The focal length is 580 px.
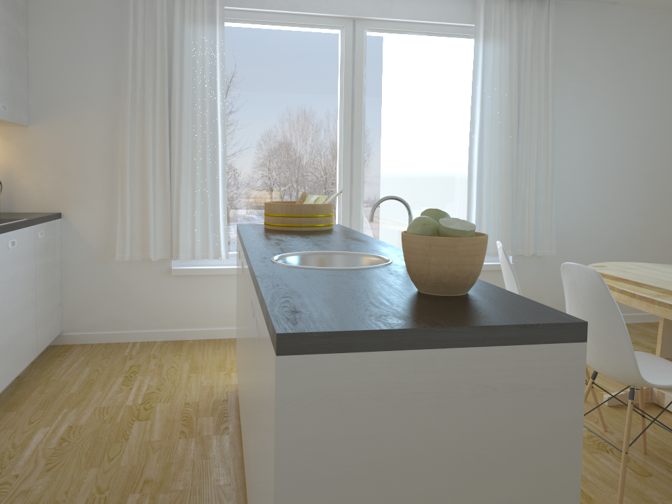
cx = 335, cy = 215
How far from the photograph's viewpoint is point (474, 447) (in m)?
1.09

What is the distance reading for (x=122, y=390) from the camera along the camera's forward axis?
10.8ft

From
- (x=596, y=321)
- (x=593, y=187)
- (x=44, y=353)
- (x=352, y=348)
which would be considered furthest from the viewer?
(x=593, y=187)

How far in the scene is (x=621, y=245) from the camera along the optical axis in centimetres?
502

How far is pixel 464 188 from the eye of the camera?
4.80 m

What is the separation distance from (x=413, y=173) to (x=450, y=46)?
107 cm

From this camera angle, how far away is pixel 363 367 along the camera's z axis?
1.04m

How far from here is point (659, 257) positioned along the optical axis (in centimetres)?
510

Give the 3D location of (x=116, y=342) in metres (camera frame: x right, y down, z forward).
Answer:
(-1.60, 0.93, 4.24)

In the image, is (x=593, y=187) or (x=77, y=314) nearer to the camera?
(x=77, y=314)

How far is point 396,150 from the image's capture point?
15.3 feet

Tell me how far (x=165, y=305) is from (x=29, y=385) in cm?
112

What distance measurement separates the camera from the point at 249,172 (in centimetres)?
445

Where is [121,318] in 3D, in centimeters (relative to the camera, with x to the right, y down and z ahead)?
(-157, 75, 425)

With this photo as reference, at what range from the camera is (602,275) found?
10.2 ft

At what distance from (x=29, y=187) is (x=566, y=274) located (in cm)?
355

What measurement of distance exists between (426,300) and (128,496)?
161 cm

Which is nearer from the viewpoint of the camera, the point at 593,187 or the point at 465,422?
the point at 465,422

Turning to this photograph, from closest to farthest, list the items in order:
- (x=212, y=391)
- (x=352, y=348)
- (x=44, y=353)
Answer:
1. (x=352, y=348)
2. (x=212, y=391)
3. (x=44, y=353)

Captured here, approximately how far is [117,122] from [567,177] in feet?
11.8

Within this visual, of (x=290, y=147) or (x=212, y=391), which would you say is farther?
(x=290, y=147)

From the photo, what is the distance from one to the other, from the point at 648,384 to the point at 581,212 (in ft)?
9.91

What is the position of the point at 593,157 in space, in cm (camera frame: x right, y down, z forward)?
(218, -49, 491)
